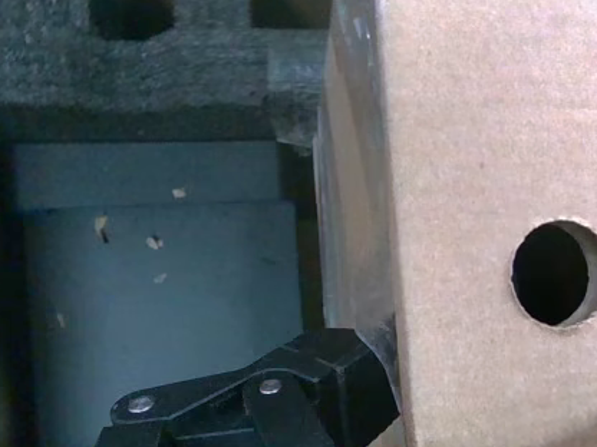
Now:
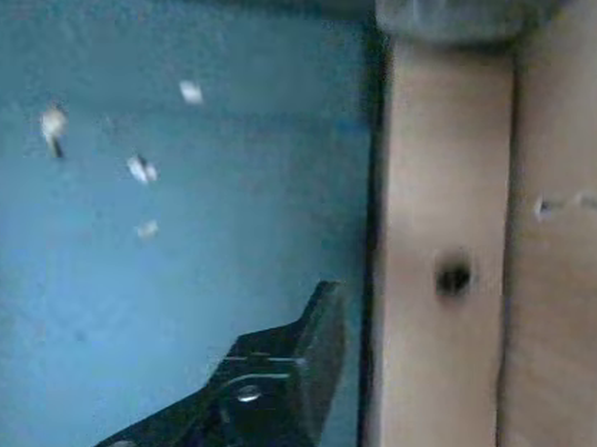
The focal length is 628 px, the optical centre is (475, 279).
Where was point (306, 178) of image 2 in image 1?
[255, 236]
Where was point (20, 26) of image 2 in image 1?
[81, 170]
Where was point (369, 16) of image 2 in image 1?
[274, 138]
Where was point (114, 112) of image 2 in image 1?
[136, 211]
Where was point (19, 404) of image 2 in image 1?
[91, 396]
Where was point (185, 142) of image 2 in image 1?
[179, 224]
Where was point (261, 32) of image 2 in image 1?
[218, 152]
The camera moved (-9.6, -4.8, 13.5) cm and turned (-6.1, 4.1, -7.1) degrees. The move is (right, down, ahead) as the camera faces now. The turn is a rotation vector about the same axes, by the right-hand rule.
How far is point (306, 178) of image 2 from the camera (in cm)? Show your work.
Match in image 1: (255, 236)
Lens distortion: small
Without the rotation = (255, 236) rotated by (6.1, -4.1, 7.1) degrees = (211, 135)
Disparity in x = 211 − 306 = -95 px
Pixels from centre = 211 − 475 = -264 px
Depth = (focal length × move right − pixels from centre × move ahead) ÷ disparity = (628 × (-9.6) − (-264) × 13.5) ÷ (-95) = (-6028.8 − (-3564)) ÷ (-95) = -2464.8 ÷ (-95) = 25.9 cm
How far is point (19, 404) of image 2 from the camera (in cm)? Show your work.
Match in image 1: (91, 396)
Lens distortion: small
Without the rotation = (91, 396) rotated by (6.1, -4.1, 7.1) degrees = (23, 279)
Disparity in y = 279 − 404 = -125 px
Pixels from centre = 279 − 279 = 0 px
Depth = (focal length × move down − pixels from centre × move ahead) ÷ disparity = (628 × (-4.8) − 0 × 13.5) ÷ (-125) = (-3014.4 − 0) ÷ (-125) = -3014.4 ÷ (-125) = 24.1 cm
